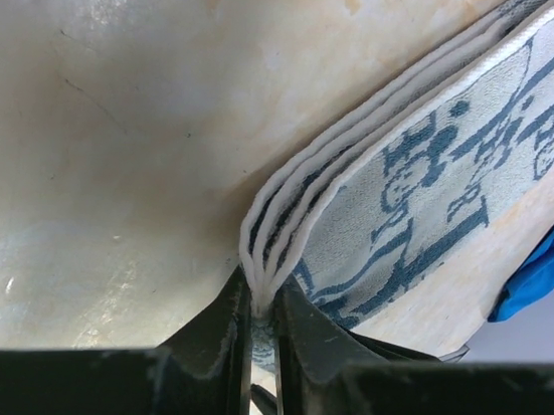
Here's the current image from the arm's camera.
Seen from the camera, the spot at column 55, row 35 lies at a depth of 7.7 centimeters.
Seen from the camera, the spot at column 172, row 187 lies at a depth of 11.7 centimeters.
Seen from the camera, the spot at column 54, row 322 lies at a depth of 11.9 centimeters.
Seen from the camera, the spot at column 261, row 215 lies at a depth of 14.1 centimeters.
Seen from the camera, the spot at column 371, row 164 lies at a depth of 14.5 centimeters.
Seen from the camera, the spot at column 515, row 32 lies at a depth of 15.3 centimeters.
